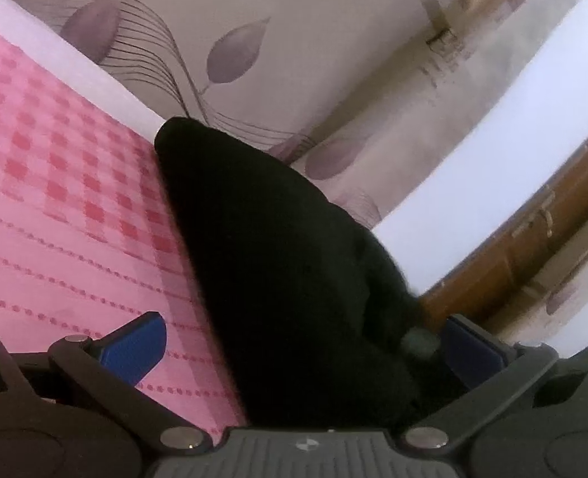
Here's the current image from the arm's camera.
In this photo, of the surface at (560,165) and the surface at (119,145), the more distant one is the surface at (560,165).
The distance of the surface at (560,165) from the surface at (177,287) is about 1036 millimeters.
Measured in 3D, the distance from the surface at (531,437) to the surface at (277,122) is 476 millimeters.
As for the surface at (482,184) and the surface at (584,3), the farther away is the surface at (482,184).
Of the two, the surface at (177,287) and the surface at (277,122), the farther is the surface at (277,122).
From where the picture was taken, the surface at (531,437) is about 55 millimeters away.
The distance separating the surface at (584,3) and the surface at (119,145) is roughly 831 millimeters.
